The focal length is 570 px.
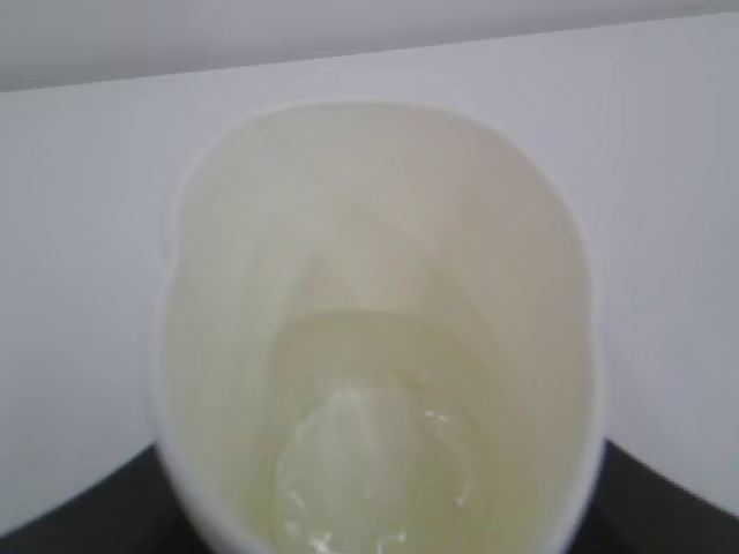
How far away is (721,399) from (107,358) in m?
0.18

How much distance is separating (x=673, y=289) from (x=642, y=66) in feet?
0.62

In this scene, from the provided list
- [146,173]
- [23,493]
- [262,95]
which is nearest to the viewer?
[23,493]

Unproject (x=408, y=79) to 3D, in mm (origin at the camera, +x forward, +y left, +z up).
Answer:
(318, -22, 100)

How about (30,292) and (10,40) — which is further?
(10,40)

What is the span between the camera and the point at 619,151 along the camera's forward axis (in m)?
0.26

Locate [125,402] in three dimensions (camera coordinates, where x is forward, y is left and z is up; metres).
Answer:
(0.162, 0.069, -0.041)

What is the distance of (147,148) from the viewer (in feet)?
0.86

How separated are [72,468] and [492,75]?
0.28 m

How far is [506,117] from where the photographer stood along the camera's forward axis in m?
0.29

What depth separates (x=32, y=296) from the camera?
7.58 inches

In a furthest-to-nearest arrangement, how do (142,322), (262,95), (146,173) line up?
(262,95) → (146,173) → (142,322)

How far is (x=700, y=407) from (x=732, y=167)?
0.14m

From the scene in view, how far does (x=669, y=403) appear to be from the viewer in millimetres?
163

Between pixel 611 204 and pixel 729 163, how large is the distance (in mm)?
70

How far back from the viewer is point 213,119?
0.28m

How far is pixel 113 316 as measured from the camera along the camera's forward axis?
0.610ft

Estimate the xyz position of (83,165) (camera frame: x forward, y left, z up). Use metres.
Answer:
(0.252, 0.126, 0.041)

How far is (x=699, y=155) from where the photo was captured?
0.26 m

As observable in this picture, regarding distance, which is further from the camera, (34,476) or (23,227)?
(23,227)

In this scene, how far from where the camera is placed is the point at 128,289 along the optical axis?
195mm

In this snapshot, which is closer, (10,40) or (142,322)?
(142,322)

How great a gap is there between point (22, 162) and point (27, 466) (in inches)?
6.17
